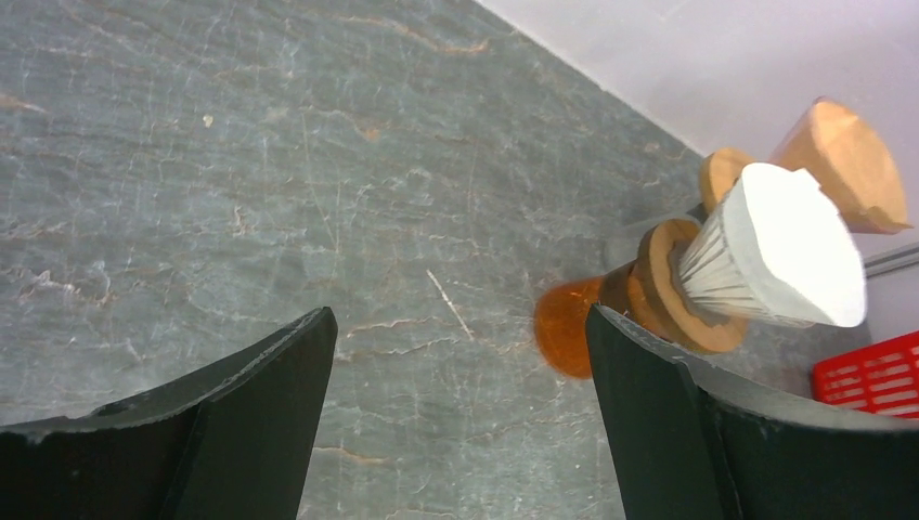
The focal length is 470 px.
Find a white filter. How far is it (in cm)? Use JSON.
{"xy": [771, 262], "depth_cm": 24.1}
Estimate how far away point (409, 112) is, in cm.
44.6
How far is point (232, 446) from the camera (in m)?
0.08
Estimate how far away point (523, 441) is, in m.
0.38
